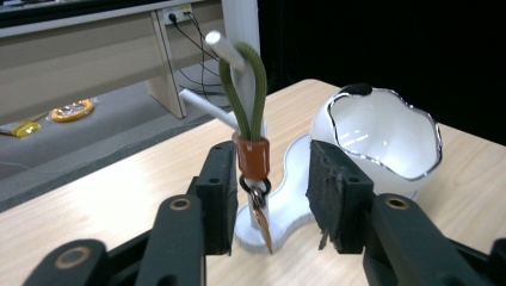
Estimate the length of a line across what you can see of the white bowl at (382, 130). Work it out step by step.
Actual size ≈ 12.1 cm
Edge pixels: (333, 95), (430, 177)
Size in the image = √((430 − 333)² + (177 − 95)²) = 127 px
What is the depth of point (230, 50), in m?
0.13
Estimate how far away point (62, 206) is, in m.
0.33
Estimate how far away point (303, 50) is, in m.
1.28
